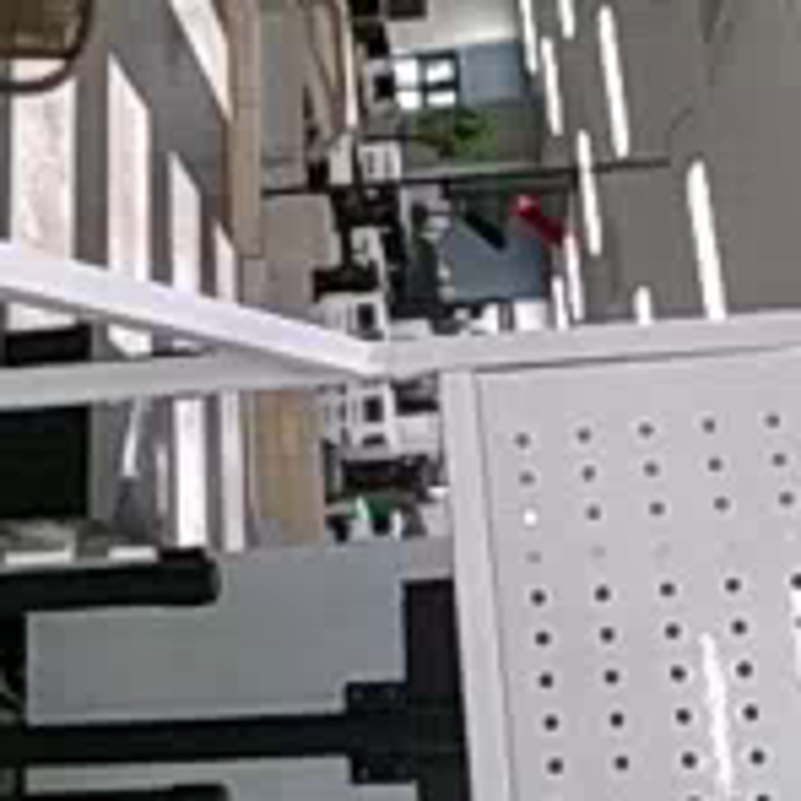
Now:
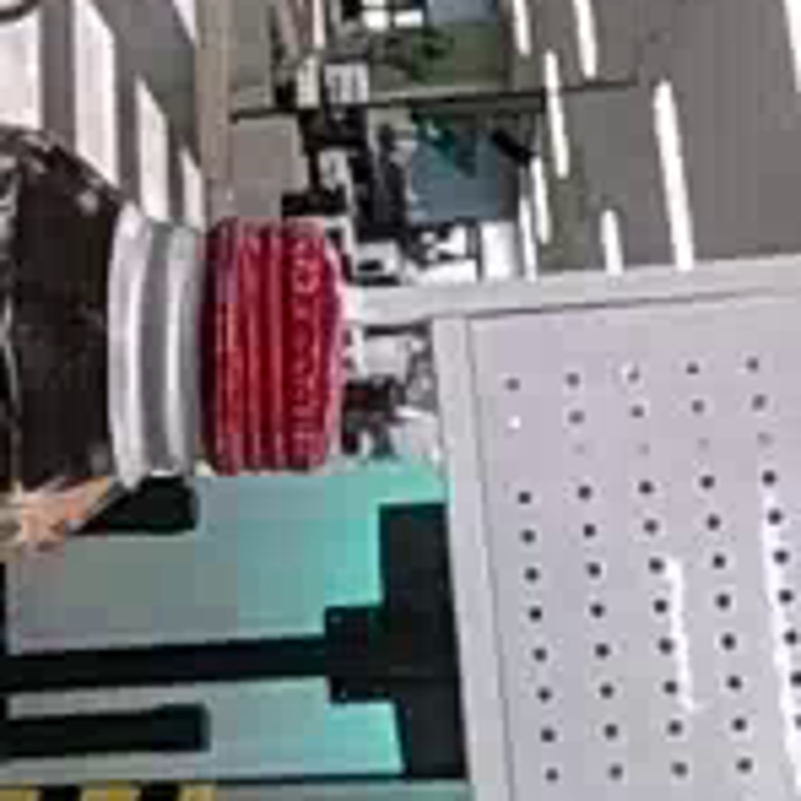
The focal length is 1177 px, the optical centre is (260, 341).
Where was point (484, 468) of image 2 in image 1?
[491, 526]
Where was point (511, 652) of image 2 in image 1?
[520, 717]
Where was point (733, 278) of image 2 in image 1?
[754, 332]
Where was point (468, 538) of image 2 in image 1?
[475, 598]
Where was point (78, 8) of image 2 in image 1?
[113, 85]
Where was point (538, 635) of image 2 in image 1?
[549, 702]
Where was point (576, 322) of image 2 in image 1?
[589, 376]
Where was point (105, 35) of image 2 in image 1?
[140, 112]
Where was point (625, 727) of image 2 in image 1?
out of view
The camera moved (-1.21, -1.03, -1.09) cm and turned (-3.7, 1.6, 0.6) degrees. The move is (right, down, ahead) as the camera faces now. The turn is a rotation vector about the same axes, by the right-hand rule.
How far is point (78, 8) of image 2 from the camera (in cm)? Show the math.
In image 1: (113, 85)
Lens distortion: small
With the camera's turn undone = (113, 85) rotated by (3.7, -1.6, -0.6) degrees = (74, 5)
Shift in x = 74 - 78 = -4 px, too small to triangulate
Depth ≈ 452.6 cm
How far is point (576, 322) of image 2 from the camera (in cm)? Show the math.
In image 1: (589, 376)
Lens distortion: small
With the camera's turn undone = (589, 376) rotated by (3.7, -1.6, -0.6) degrees = (554, 297)
Shift in y = 297 - 322 = -25 px
Pixels from centre = 297 - 341 = -44 px
Depth = (focal length × move down - pixels from centre × move ahead) / shift = (1177 × (-1.03) - (-44) × (-1.09)) / (-25) = (-1212.31 - 47.96) / (-25) = -1260.27 / (-25) = 50.4 cm
